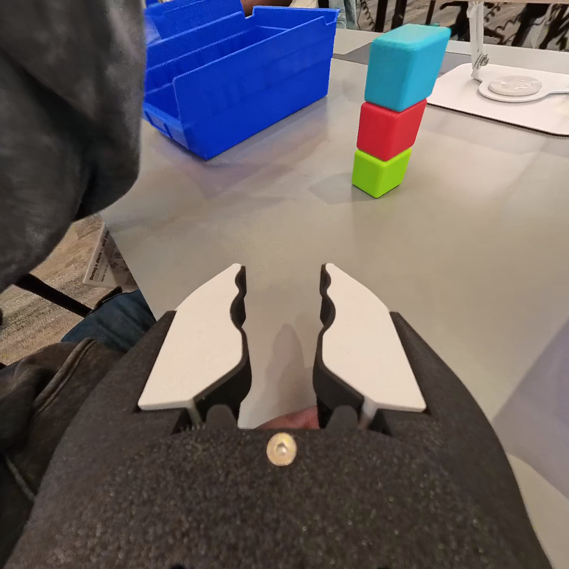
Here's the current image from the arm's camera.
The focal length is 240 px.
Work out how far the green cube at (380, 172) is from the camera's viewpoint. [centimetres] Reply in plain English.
From the lens, the green cube at (380, 172) is about 24.3 cm away.
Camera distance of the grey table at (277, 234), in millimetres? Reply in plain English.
The camera is separated from the grey table at (277, 234) by 261 mm.
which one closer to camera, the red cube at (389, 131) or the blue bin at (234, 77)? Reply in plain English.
Of the blue bin at (234, 77) and the red cube at (389, 131), the one nearer the lens is the red cube.
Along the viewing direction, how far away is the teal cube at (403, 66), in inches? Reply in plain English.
The teal cube at (403, 66) lies at roughly 7.0 in from the camera.
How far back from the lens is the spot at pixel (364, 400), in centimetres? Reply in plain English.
The distance between the lens and the spot at pixel (364, 400) is 6.3 cm.
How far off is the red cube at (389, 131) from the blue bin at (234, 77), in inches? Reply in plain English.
The red cube at (389, 131) lies at a distance from the blue bin at (234, 77) of about 9.1 in.
